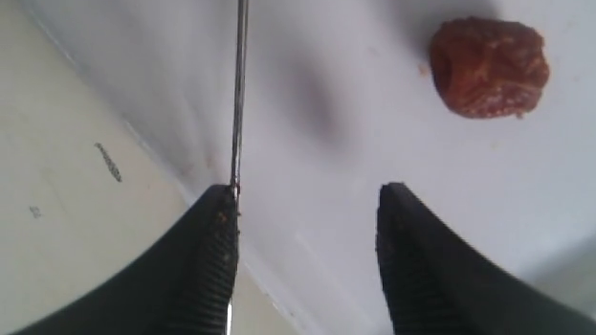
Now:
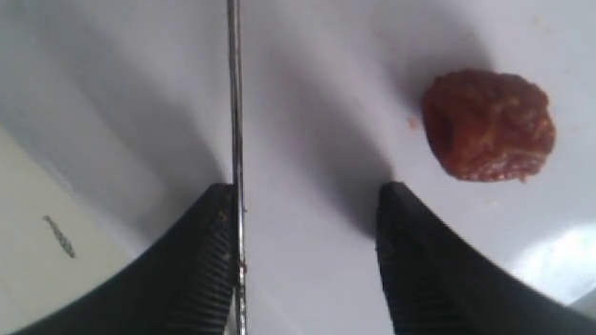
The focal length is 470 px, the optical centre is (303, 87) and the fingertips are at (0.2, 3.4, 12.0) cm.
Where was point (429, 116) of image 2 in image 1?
[435, 59]
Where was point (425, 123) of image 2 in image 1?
[432, 67]
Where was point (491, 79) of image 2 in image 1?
[491, 23]
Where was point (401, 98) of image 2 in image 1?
[412, 45]
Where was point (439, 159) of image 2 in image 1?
[442, 97]
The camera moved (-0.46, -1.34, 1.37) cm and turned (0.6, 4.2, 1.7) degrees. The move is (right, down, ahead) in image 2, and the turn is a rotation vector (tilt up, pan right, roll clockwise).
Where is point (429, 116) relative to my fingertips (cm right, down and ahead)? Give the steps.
In image 1: (435, 59)
Lens distortion: small
Without the rotation = (435, 59) rotated by (-0.6, -4.2, -1.7) degrees = (398, 61)
Parallax in y = 61 − 116 = -55 px
Pixels from centre = 61 − 87 = -26 px
Depth = (focal length × move down − pixels from centre × move ahead) ÷ parallax = (470 × (-1.34) − (-26) × 1.37) ÷ (-55) = (-629.8 − (-35.62)) ÷ (-55) = -594.18 ÷ (-55) = 10.8 cm
Right of the camera = (x − centre x) × depth ÷ focal length = (429 − 303) × 10.8 ÷ 470 = 2.9 cm
Down from the camera = (y − centre y) × depth ÷ focal length = (116 − 87) × 10.8 ÷ 470 = 0.7 cm
Offset = (right, down, depth) − fingertips = (2.9, 0.7, 10.8) − (0.2, 3.4, 12.0) = (2.7, -2.7, -1.2) cm
Between the fingers? no
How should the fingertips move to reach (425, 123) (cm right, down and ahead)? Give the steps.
In image 1: (432, 67)
Lens distortion: small
Without the rotation = (432, 67) rotated by (-0.6, -4.2, -1.7) degrees = (395, 69)
Parallax in y = 69 − 123 = -54 px
Pixels from centre = 69 − 87 = -18 px
Depth = (focal length × move down − pixels from centre × move ahead) ÷ parallax = (470 × (-1.34) − (-18) × 1.37) ÷ (-54) = (-629.8 − (-24.66)) ÷ (-54) = -605.14 ÷ (-54) = 11.2 cm
Right of the camera = (x − centre x) × depth ÷ focal length = (425 − 303) × 11.2 ÷ 470 = 2.9 cm
Down from the camera = (y − centre y) × depth ÷ focal length = (123 − 87) × 11.2 ÷ 470 = 0.9 cm
Offset = (right, down, depth) − fingertips = (2.9, 0.9, 11.2) − (0.2, 3.4, 12.0) = (2.7, -2.5, -0.8) cm
Between the fingers? no
